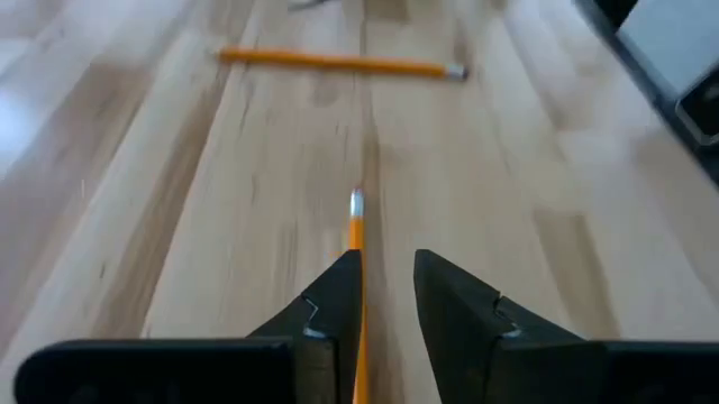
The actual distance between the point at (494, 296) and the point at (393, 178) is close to 14 centimetres.
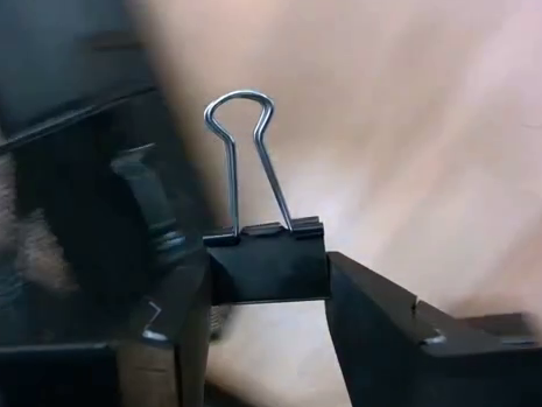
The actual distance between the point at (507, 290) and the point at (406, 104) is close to 9 centimetres.
